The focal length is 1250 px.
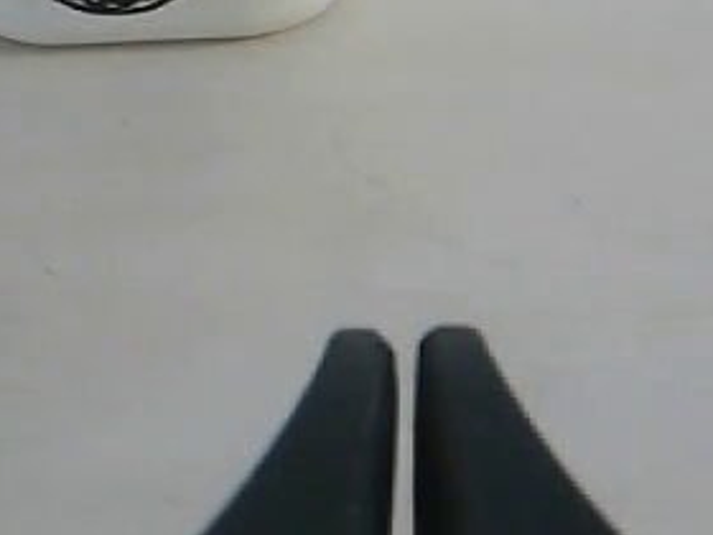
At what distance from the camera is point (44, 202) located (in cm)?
42.0

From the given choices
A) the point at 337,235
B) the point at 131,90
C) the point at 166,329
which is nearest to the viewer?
the point at 166,329

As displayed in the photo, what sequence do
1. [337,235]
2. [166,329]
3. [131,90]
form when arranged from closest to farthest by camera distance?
[166,329] → [337,235] → [131,90]

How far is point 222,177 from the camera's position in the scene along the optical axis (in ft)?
1.39

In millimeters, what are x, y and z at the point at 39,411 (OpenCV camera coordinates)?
(-85, 38, 356)

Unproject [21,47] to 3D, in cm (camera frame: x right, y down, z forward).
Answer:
(-12.9, -8.5, 48.6)

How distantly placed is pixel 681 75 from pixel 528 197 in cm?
9.2

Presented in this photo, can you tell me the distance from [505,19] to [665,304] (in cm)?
16.2

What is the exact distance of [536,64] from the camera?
1.518 ft

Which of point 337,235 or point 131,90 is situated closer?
point 337,235

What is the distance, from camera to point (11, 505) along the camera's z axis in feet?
1.10

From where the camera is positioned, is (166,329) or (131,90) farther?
(131,90)

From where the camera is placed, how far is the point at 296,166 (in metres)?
0.43

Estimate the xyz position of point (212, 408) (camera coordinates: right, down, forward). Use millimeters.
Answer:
(-39, 38, 354)

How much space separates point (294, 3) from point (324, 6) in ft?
0.06

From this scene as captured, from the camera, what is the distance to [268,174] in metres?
0.42

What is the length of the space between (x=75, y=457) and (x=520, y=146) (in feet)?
0.58

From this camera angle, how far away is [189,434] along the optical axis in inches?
13.69

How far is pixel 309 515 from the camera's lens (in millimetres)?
86

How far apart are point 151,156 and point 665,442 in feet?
0.65

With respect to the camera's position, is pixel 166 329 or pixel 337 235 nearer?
pixel 166 329

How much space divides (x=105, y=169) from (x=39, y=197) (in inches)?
0.92

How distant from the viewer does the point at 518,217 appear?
40.2 centimetres
